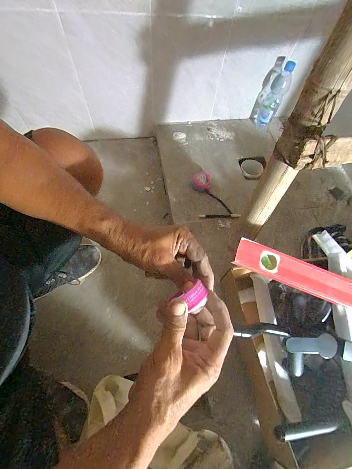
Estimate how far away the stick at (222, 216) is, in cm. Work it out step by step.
Edge pixels: (198, 216), (240, 216)
Actual size ≈ 14.3 cm
Size in the image = 240 − 198 = 42 px
Focal length ≈ 200 px
Depth = focal length × actual size / size in the image = 200 × 14.3 / 42 = 68.1 cm
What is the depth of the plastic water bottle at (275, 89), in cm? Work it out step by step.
Edge pixels: (293, 60), (259, 127)
Actual size ≈ 31.3 cm
Size in the image = √((293 − 259)² + (127 − 60)²) = 75 px
Depth = focal length × actual size / size in the image = 200 × 31.3 / 75 = 83.5 cm
